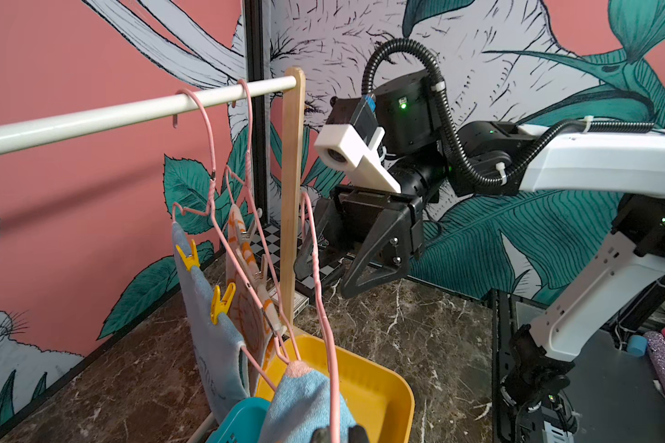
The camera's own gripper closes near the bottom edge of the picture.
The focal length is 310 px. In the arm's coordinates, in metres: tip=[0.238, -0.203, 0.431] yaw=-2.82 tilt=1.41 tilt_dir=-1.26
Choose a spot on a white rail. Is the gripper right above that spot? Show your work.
White rail: at (91, 113)
Going straight down, the gripper lands: below the image
Error right in the image ≈ -0.167 m
Error up in the image ≈ 0.181 m
Image right, in the arm's axes = (cos(yaw), sin(yaw)) = (cos(-2.82), sin(-2.82)) = (-0.949, -0.316)
Image up, in the arm's axes = (-sin(yaw), cos(yaw)) = (0.316, -0.949)
Move = error right × image right + error up × image up = -0.167 × (-0.949, -0.316) + 0.181 × (0.316, -0.949) = (0.216, -0.119) m
New position = tip + move = (0.238, -0.203) + (0.216, -0.119) = (0.454, -0.322) m
Distance to move = √(0.216² + (-0.119)²) = 0.247 m
Lined up (within 0.02 m)? 0.247 ≥ 0.02, so no
